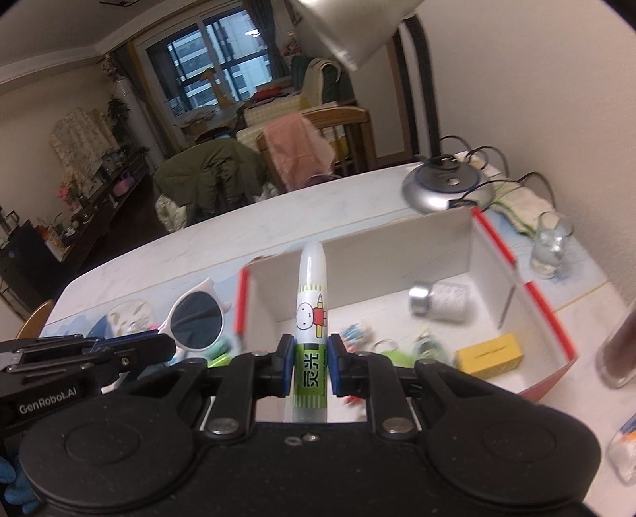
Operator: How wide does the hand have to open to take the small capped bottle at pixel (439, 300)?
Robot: Approximately 0.044 m
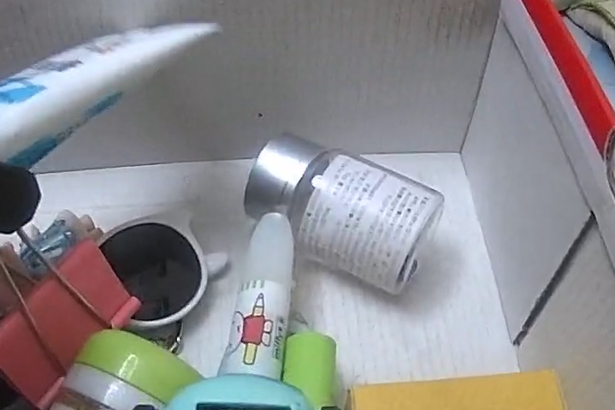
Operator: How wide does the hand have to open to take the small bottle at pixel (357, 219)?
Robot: Approximately 0.043 m
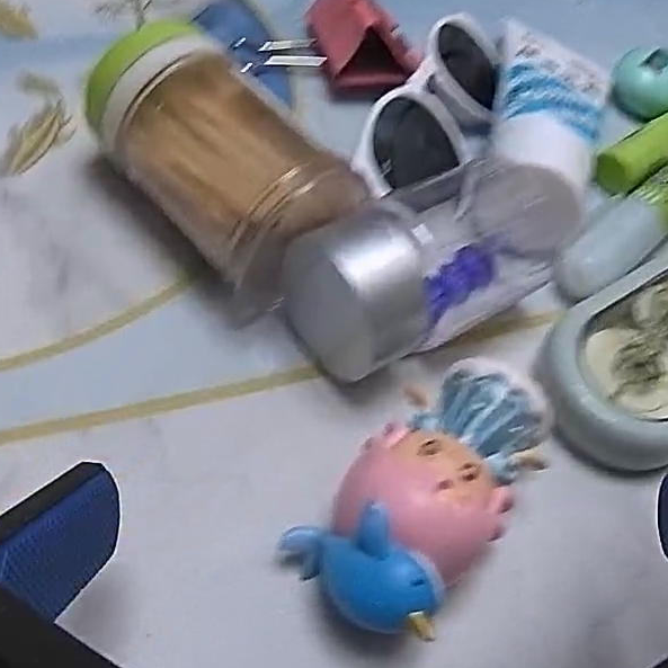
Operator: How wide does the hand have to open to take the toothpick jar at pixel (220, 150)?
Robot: Approximately 0.043 m
